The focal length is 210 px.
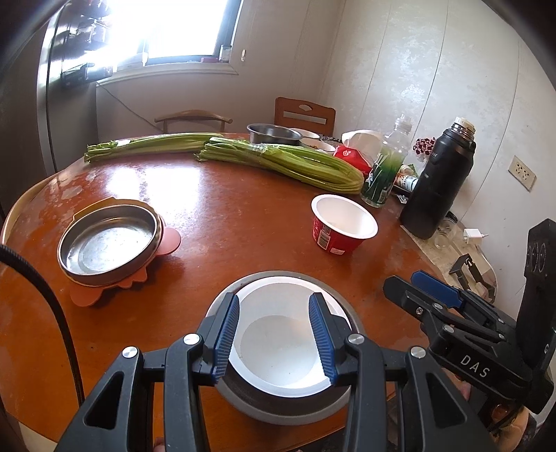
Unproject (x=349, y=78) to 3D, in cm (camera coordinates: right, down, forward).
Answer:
(45.7, -102.8, 98.4)

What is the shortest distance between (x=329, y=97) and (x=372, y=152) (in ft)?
3.45

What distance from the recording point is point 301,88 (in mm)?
1218

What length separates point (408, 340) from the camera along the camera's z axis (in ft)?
0.73

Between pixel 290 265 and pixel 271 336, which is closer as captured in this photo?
pixel 271 336

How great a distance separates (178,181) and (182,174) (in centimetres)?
3.4

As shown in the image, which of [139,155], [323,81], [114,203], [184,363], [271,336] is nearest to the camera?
[184,363]

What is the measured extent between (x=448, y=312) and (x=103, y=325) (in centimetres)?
30.6

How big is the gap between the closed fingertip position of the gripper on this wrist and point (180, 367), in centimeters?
7.8

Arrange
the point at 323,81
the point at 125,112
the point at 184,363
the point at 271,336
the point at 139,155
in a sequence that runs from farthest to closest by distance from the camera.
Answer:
the point at 323,81, the point at 125,112, the point at 139,155, the point at 271,336, the point at 184,363

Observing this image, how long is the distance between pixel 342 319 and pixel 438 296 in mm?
134

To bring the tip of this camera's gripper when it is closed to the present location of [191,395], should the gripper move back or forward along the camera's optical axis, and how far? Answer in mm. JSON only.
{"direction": "back", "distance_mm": 80}

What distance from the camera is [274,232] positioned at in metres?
0.33

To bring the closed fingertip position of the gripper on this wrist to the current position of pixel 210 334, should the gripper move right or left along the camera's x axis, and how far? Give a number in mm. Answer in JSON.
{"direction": "left", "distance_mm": 28}

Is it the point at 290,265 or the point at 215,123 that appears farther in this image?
the point at 215,123

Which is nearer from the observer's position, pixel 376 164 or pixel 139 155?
pixel 376 164

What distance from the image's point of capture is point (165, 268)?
23.8 cm

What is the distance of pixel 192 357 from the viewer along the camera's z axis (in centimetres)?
7.0

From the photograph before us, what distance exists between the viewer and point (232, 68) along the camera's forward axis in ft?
3.20

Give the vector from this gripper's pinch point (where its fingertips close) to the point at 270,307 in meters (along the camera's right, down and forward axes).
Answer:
(-0.005, 0.028, 0.070)

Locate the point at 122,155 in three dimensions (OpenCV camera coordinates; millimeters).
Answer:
(-416, -237, 433)

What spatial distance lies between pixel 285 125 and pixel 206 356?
51.29 inches

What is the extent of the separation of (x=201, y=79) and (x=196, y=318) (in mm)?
1368

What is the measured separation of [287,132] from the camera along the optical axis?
612 millimetres

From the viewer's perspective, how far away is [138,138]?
45.6cm

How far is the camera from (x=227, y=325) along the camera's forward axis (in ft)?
0.30

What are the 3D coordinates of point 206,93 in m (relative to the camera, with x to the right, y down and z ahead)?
(-0.432, -0.929, 1.040)
